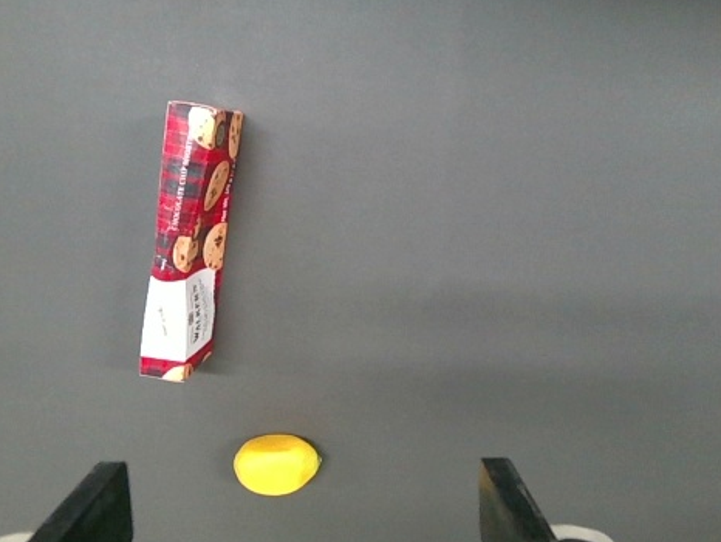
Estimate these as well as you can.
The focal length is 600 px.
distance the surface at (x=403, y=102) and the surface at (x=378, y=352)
Approx. 23.5 cm
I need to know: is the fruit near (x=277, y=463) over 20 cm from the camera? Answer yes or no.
Yes
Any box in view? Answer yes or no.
Yes
